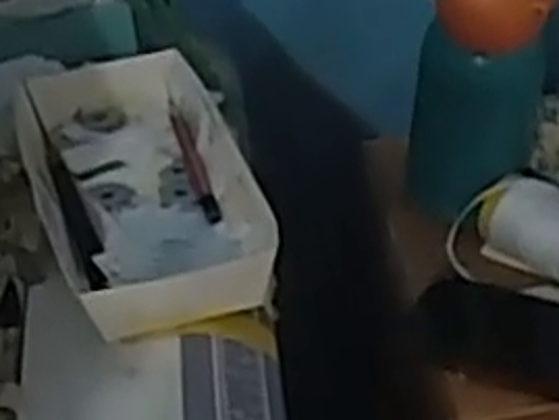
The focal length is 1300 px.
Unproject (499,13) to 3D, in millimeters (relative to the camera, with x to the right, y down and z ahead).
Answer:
(138, -123, 812)

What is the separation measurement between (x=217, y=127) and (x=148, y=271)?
0.092 m

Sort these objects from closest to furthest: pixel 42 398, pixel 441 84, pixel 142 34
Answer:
pixel 42 398, pixel 142 34, pixel 441 84

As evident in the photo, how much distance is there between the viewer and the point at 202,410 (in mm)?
541

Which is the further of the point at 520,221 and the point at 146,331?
the point at 520,221

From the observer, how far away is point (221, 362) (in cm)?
57.8

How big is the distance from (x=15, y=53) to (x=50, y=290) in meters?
0.197

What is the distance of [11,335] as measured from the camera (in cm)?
58.8

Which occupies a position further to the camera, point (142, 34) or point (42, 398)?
point (142, 34)

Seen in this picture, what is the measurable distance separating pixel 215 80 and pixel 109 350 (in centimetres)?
23.9

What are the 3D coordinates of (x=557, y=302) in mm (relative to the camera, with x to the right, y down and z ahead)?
(184, 61, 846)

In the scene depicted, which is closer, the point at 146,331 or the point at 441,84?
the point at 146,331

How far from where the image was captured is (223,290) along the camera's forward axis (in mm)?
571

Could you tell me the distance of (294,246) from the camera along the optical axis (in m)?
1.136

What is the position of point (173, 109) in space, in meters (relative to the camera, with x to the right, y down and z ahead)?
(-0.057, -0.055, 0.714)

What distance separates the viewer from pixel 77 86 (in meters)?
0.732

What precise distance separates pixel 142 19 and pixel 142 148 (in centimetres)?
10.8

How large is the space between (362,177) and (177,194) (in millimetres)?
424

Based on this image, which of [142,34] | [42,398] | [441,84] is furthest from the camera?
[441,84]

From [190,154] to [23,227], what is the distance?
0.092 m

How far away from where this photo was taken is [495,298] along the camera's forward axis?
83.8 centimetres

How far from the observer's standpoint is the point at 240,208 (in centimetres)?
62.7

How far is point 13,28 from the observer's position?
766mm
